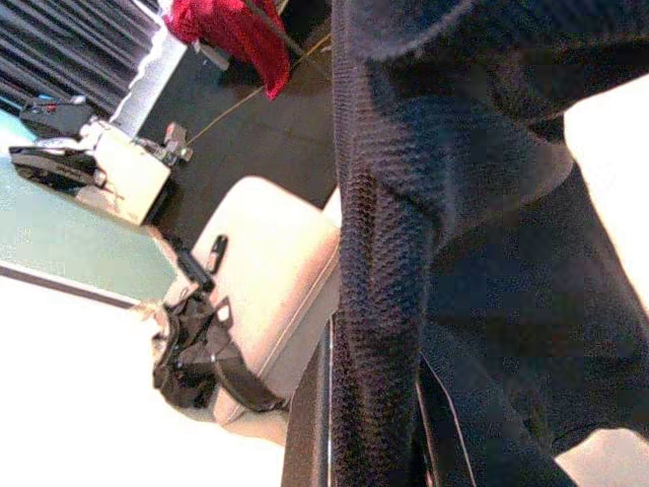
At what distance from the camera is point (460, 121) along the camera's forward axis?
0.063m

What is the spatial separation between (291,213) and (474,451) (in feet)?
3.308

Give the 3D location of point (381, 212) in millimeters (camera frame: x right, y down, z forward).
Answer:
(8, -4, 61)

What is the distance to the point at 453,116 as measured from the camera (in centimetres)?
6.2

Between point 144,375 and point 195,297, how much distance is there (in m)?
0.224

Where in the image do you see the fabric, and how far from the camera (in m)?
(384, 254), 0.060 m

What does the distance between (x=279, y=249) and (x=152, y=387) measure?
432 mm

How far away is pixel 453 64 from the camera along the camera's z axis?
60mm

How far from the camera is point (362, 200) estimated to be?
2.49 inches

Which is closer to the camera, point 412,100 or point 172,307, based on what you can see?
point 412,100

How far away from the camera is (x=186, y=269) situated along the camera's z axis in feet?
4.121

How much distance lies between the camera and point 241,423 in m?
1.010

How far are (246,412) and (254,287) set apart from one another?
0.994 ft

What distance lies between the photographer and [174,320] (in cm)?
101.9

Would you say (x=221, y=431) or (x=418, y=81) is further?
(x=221, y=431)

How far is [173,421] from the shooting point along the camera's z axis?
929 mm

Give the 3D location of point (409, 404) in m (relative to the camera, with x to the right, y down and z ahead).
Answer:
(0.012, 0.024, 0.061)

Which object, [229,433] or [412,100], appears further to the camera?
[229,433]
